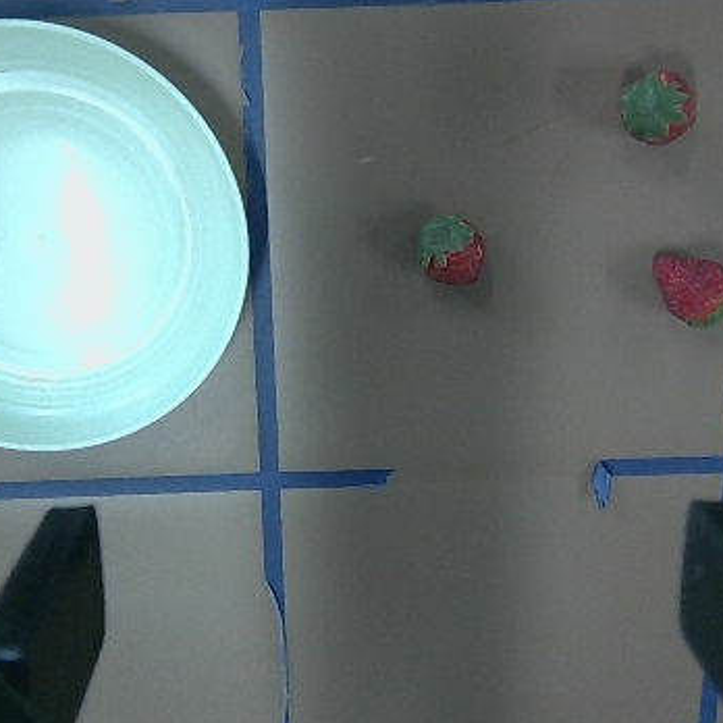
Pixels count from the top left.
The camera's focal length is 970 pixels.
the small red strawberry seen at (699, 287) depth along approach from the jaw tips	0.294 m
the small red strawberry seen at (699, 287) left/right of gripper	right
